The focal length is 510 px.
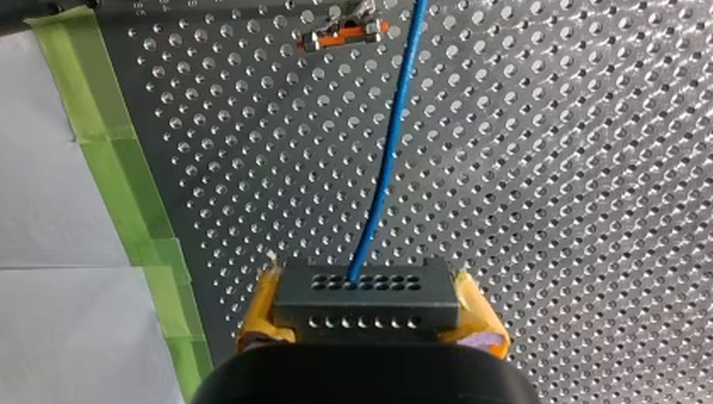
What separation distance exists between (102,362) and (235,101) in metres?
0.32

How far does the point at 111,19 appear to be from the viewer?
0.38 metres

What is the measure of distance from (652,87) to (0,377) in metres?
0.69

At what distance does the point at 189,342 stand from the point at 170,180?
0.17 m

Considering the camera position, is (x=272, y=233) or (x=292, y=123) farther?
(x=272, y=233)

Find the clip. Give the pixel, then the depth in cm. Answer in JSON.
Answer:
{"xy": [342, 33], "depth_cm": 22.1}

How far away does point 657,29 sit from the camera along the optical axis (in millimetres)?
362

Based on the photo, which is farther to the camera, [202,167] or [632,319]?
[632,319]

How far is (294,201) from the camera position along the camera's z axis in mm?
436

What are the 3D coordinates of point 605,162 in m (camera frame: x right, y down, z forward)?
(0.196, -0.031, 0.404)

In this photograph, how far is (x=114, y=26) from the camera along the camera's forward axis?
38.1 centimetres

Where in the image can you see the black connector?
(367, 296)

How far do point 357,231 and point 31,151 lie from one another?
27.9cm

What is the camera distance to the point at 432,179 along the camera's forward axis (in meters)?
0.42

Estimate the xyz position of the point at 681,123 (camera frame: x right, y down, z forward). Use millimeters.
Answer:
(245, -59, 388)

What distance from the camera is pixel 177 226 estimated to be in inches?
17.64

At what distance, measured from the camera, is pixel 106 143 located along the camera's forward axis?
419mm

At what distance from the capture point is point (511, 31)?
0.37 meters

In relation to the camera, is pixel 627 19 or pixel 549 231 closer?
pixel 627 19
